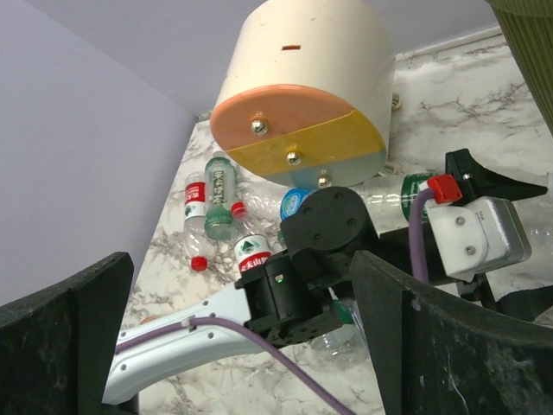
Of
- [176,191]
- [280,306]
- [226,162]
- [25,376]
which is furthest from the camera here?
[176,191]

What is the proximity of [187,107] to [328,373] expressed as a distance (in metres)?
0.820

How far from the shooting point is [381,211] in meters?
0.554

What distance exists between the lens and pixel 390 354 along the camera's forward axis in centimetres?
10.8

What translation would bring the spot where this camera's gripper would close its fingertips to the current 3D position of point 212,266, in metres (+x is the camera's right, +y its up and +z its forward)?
(-0.113, -0.099, 0.597)

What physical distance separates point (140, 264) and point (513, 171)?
0.842 meters

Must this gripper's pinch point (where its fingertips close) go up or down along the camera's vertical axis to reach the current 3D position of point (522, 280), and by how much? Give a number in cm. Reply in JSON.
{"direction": "down", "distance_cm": 5.9}

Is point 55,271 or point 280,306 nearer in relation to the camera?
point 280,306

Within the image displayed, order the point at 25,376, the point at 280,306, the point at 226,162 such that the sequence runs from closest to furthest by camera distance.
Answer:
the point at 25,376, the point at 280,306, the point at 226,162

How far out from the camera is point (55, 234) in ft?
2.683

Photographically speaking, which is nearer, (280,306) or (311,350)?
(280,306)

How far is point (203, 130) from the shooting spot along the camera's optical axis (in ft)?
3.301

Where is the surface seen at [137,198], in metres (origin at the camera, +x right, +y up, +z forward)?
(-0.365, 0.024, 0.965)

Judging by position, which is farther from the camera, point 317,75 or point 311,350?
point 311,350

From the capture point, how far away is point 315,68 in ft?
1.378

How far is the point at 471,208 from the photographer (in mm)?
246

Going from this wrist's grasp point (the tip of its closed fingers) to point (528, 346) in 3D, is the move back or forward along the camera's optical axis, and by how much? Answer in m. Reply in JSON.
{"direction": "back", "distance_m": 0.094}

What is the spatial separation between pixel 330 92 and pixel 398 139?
22.0cm

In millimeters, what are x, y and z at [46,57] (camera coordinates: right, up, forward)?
(-518, 338, 810)

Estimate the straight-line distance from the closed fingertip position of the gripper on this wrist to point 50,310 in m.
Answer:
0.073

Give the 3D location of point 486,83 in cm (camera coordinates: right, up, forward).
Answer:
(29.2, 17.3, 53.4)

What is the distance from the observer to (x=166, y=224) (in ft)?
3.050

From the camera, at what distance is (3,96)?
0.749 metres

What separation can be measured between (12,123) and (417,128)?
0.795 meters

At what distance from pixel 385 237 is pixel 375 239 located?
0.023 meters

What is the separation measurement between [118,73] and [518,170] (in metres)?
0.889

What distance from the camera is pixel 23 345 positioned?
0.077 m
